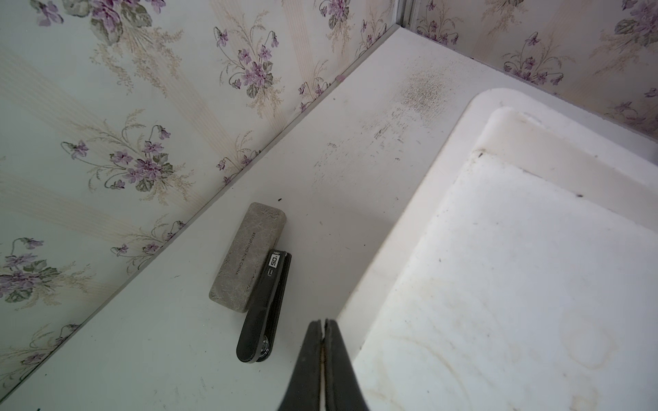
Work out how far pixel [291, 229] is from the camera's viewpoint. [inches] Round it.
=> about 16 in
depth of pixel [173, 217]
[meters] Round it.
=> about 0.44 m
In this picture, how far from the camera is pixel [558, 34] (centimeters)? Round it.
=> about 45 cm
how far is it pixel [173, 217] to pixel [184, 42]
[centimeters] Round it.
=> about 28 cm
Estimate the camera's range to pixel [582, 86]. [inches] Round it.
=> about 19 in
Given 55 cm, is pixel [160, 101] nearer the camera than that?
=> yes
